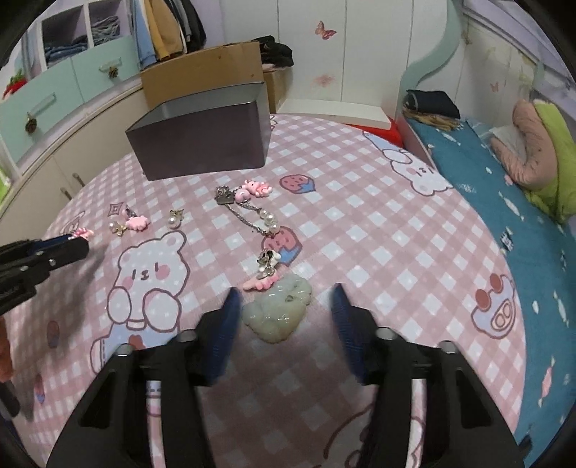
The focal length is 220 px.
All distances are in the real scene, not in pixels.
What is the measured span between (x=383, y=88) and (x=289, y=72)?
61.9cm

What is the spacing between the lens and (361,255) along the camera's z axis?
14.4cm

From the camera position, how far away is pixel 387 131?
102.5cm

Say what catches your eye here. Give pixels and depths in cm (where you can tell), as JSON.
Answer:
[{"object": "blue sheet", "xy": [504, 202]}, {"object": "pale green jelly-like pendant", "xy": [279, 311], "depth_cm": 12.1}]

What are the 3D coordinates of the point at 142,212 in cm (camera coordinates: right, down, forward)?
(-14.1, -2.7, 18.7)

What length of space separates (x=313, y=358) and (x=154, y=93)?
105.1cm

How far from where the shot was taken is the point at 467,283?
12.0 cm

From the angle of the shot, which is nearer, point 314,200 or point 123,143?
point 314,200

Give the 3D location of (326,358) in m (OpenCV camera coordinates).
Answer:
(0.023, 0.063, 0.105)

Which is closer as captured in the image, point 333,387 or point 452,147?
point 333,387

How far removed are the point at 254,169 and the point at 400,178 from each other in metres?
0.146

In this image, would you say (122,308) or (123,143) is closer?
(122,308)

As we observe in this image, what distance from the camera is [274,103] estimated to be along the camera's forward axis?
1.068 m

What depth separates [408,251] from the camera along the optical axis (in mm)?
142

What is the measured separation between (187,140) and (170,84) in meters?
0.780

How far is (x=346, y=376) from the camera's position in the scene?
3.84 inches

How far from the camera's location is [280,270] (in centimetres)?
14.0

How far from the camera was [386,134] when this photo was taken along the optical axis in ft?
3.370
